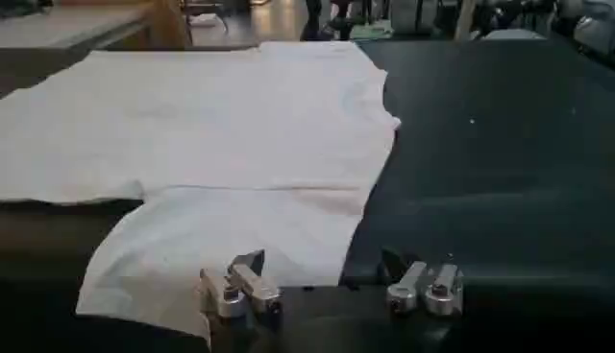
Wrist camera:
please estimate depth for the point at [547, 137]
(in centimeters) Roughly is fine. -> roughly 37 centimeters
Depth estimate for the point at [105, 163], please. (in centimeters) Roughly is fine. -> roughly 35 centimeters
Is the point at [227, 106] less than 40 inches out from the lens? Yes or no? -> yes
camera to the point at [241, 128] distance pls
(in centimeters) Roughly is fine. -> roughly 40 centimeters
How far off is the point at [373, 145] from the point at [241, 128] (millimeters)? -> roughly 166 millimeters
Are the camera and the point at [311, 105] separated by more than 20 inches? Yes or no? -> no
